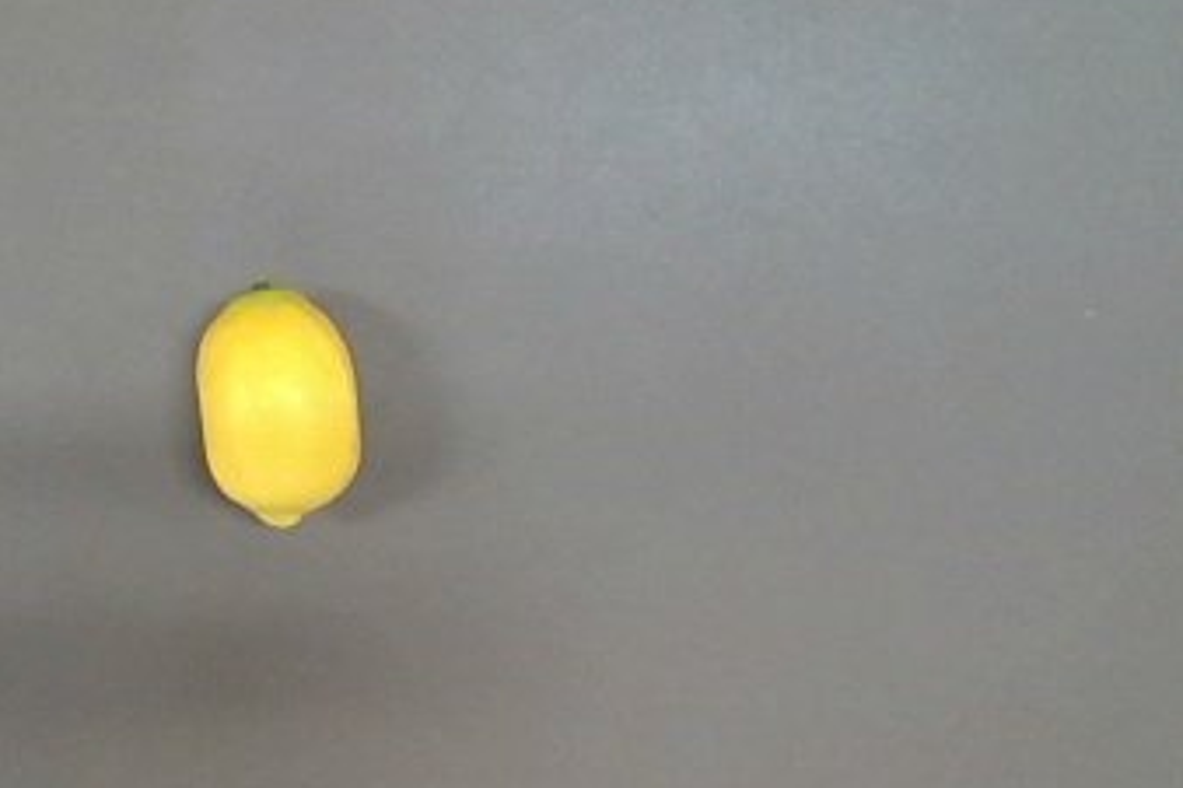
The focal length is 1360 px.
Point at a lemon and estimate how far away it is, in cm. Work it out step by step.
Position in the image: (278, 401)
Edge pixels: (267, 285), (291, 525)
Span in pixels = √((291 − 267)² + (525 − 285)²) = 241 px
True span ≈ 9.2 cm
Depth = focal length × true span / span in pixels = 1360 × 9.2 / 241 = 51.9 cm
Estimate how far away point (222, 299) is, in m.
0.552
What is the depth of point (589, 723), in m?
0.579
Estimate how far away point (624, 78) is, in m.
0.535
